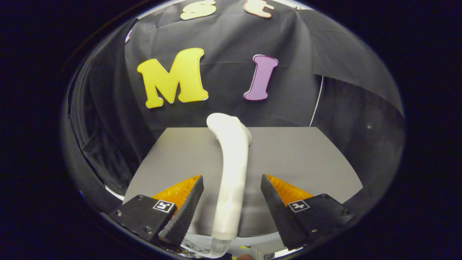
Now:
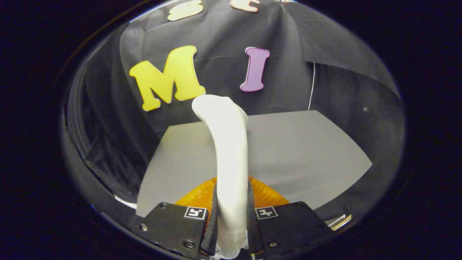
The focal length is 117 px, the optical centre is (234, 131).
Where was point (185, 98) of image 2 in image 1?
[187, 101]
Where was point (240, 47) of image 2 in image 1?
[248, 54]
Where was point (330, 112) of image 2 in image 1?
[332, 127]
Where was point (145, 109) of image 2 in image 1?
[148, 106]
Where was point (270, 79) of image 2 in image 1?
[275, 89]
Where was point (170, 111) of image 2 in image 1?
[172, 111]
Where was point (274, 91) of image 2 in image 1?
[278, 102]
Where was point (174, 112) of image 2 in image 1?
[176, 112]
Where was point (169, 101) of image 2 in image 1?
[171, 101]
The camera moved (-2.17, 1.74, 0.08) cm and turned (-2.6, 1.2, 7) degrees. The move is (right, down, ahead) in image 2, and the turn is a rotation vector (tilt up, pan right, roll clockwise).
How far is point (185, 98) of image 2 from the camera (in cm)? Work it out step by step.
Same point in image 1: (187, 101)
Lens distortion: too large to triangulate
Depth by eye ≈ 51.9 cm
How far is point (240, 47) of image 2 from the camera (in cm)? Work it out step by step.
Same point in image 1: (248, 54)
Lens distortion: too large to triangulate
Depth by eye ≈ 42.1 cm
